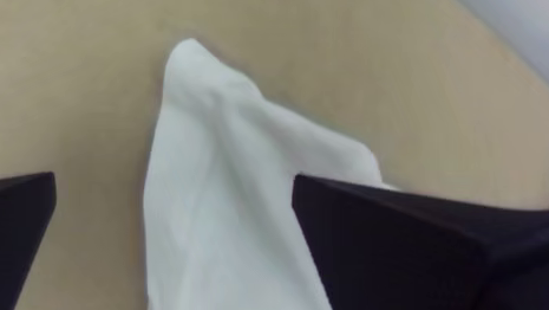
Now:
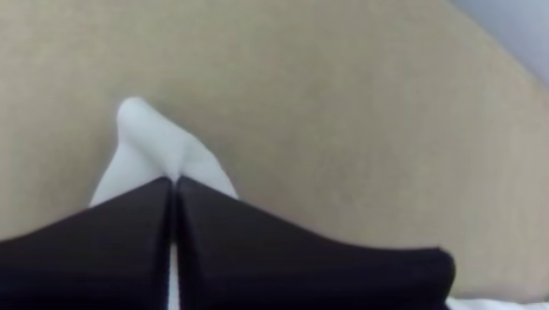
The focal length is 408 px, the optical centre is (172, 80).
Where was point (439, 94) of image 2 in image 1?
[415, 44]
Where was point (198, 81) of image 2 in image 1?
[221, 26]
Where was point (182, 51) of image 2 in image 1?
[206, 3]
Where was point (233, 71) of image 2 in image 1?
[247, 19]
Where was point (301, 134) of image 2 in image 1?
[303, 69]
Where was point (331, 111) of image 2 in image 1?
[325, 53]
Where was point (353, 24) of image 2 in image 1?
out of view
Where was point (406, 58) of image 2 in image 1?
[385, 14]
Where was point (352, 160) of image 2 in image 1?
[345, 92]
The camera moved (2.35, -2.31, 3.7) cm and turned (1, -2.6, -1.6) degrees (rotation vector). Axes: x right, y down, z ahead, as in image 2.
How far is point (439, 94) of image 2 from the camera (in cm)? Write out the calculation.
In image 1: (415, 44)
Lens distortion: too large to triangulate
Estimated depth ~ 19.7 cm
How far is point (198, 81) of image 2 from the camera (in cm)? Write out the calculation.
In image 1: (221, 26)
Lens distortion: small
Without the rotation = (221, 26) rotated by (-1, 2.6, 1.6) degrees = (241, 35)
Disparity in y = 35 - 81 = -46 px
Pixels from centre = 35 - 80 = -45 px
Depth = (focal length * move down - pixels from centre * move ahead) / disparity = (408 * (-2.31) - (-45) * 3.7) / (-46) = (-942.48 - (-166.5)) / (-46) = -775.98 / (-46) = 16.9 cm
